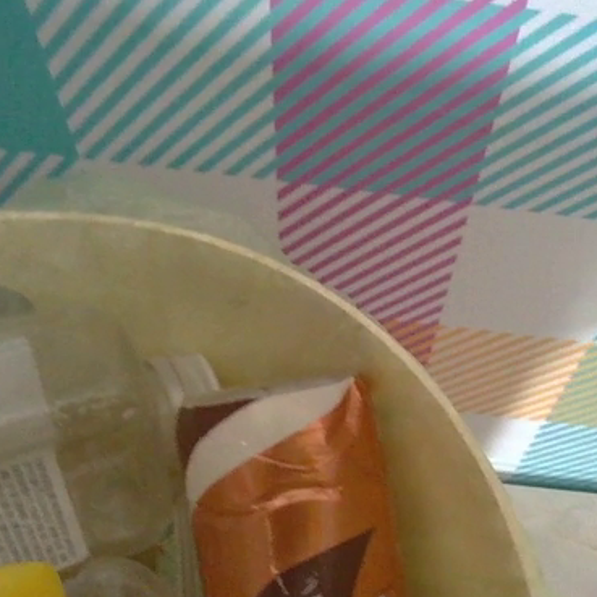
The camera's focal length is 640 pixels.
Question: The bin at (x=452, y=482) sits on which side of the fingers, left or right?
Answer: Right.

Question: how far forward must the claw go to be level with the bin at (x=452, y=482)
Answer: Roughly 6.8 cm.

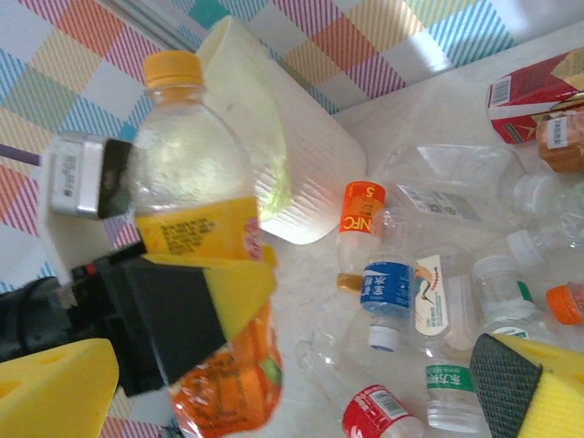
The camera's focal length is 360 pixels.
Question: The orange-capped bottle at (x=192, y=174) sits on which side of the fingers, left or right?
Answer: Left.

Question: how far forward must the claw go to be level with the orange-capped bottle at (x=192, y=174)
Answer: Roughly 10.2 cm.

